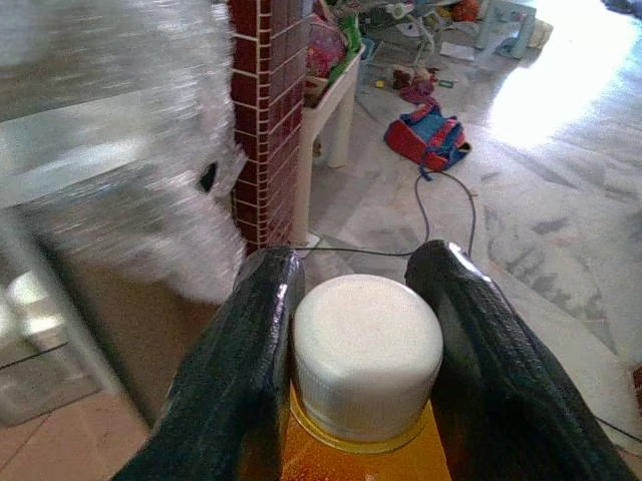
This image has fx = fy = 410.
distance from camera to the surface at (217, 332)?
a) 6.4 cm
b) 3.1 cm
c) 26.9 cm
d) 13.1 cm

a

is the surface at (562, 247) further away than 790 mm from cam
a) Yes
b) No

a

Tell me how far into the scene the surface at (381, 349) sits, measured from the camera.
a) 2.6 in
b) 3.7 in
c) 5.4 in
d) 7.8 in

a

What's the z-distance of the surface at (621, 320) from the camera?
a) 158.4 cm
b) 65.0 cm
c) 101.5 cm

c

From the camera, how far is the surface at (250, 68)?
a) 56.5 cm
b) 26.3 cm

a

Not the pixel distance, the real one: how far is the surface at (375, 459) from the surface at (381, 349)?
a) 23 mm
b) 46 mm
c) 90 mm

a

